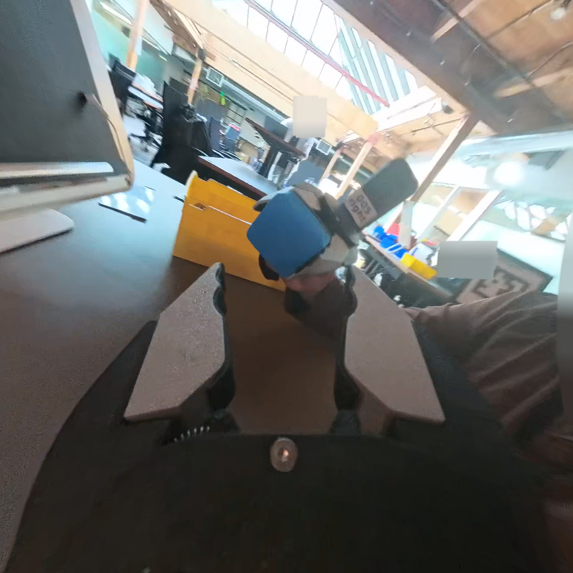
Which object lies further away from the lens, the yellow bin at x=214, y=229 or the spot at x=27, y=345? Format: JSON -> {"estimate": "yellow bin at x=214, y=229"}
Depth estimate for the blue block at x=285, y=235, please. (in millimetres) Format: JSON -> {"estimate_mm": 178}
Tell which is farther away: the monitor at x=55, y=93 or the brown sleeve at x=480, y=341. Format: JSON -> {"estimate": "brown sleeve"}
